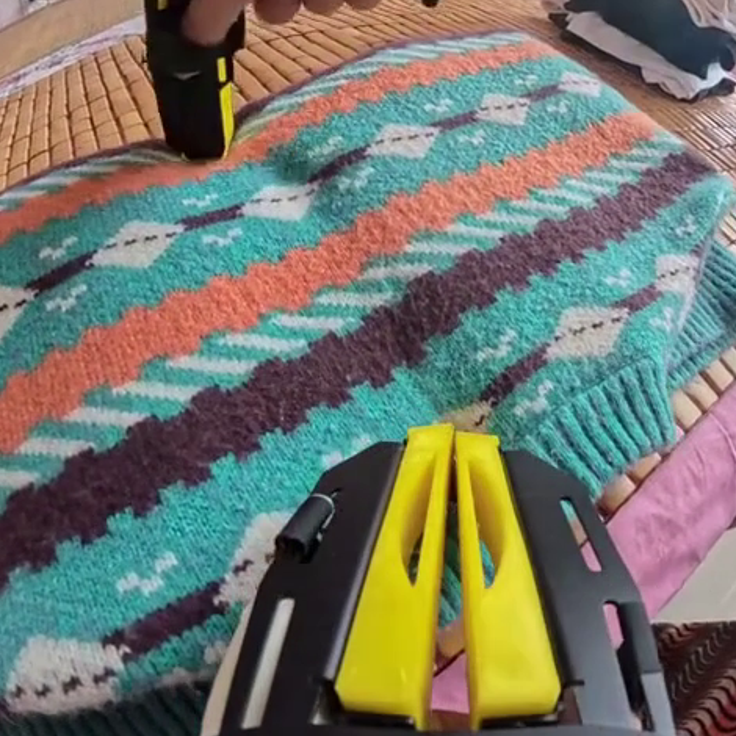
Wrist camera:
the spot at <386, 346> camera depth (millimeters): 205
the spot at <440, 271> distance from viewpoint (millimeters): 222
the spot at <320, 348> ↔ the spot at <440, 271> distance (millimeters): 75
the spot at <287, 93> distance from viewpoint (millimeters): 287
